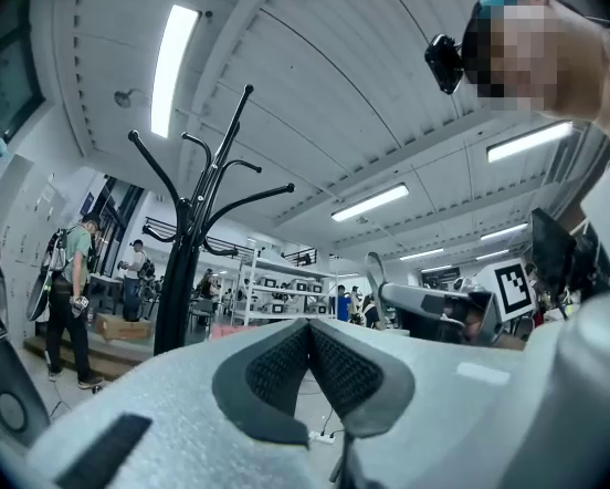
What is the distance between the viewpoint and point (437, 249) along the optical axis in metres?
3.471

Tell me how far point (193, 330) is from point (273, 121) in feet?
15.467

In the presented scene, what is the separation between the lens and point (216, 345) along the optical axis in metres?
0.068

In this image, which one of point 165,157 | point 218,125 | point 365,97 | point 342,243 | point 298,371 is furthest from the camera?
point 342,243

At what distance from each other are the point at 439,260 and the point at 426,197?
2.553 meters

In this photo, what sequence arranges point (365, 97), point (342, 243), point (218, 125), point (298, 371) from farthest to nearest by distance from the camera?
1. point (342, 243)
2. point (218, 125)
3. point (365, 97)
4. point (298, 371)

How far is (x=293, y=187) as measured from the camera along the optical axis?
369 mm

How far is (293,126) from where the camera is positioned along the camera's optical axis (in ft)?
4.914

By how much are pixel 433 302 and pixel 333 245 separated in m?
3.943

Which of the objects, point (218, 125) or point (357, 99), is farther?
point (218, 125)

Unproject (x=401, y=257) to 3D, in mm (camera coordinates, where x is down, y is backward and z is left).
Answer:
(354, -4060, -2563)

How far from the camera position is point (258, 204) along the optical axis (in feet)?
9.703

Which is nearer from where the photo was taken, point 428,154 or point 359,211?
point 428,154

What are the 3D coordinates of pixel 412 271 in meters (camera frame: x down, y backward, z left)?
(0.802, -4.285, -3.091)

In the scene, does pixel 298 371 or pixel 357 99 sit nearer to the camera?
pixel 298 371

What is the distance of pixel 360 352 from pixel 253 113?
76.18 inches

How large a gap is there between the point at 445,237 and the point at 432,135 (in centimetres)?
319.1

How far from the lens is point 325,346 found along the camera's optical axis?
0.088 m

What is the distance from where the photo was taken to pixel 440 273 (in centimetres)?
401.5

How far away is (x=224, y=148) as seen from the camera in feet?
1.198

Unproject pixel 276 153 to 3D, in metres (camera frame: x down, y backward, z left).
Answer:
(-1.103, -1.845, 0.344)

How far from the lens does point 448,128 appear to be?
1.183 metres

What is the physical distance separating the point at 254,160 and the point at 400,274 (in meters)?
4.502
